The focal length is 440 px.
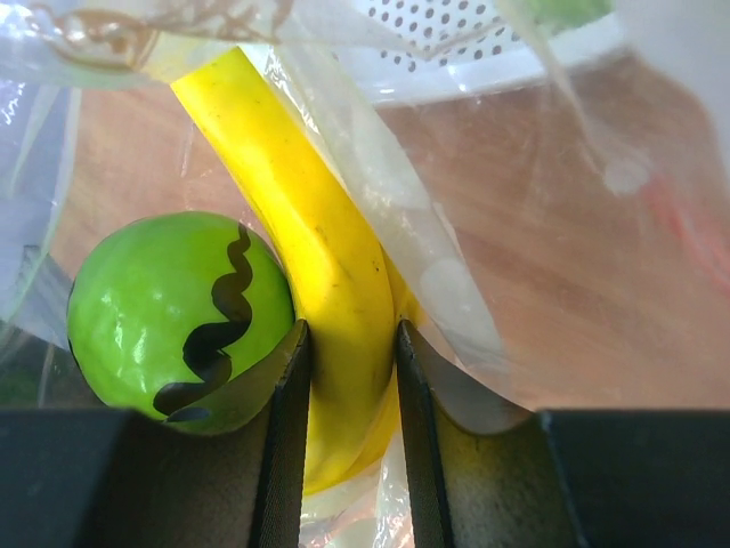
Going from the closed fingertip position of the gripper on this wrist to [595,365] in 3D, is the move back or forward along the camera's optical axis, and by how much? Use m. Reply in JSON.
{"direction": "forward", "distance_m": 0.074}

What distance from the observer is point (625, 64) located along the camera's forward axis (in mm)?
211

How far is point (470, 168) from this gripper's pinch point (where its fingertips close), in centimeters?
15.0

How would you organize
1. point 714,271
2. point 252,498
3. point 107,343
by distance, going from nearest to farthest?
point 252,498, point 107,343, point 714,271

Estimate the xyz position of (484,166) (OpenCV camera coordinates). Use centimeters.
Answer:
(7.1, -6.1, 25.3)

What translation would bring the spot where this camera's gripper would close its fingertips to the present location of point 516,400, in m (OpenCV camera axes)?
(0.088, 0.051, 0.097)

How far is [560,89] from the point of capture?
228 mm

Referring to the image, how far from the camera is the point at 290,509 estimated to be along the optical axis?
9.4cm

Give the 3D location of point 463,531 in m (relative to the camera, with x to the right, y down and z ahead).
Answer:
(0.016, 0.039, 0.067)

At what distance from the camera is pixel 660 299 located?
0.678ft

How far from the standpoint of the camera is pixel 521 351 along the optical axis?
0.244 meters

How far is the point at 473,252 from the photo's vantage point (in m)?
0.258

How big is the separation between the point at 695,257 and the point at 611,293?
0.124ft

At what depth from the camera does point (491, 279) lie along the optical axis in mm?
253

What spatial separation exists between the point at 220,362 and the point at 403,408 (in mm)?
55

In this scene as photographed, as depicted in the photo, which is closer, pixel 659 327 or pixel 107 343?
pixel 107 343

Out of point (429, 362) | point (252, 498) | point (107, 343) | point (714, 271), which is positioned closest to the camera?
point (252, 498)

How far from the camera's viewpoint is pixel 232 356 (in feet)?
0.434

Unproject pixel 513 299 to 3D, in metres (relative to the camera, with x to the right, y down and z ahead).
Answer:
(0.086, 0.015, 0.245)

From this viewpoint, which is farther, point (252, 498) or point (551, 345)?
point (551, 345)

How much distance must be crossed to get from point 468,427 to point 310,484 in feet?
0.334

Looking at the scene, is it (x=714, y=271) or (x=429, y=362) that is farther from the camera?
(x=714, y=271)

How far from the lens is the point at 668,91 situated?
0.202 m

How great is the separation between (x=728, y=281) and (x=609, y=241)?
0.050 meters

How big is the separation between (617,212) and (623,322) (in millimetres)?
54

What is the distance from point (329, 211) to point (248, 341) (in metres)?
0.047

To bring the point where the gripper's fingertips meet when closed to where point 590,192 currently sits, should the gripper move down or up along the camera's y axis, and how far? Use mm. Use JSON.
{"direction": "up", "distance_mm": 61}
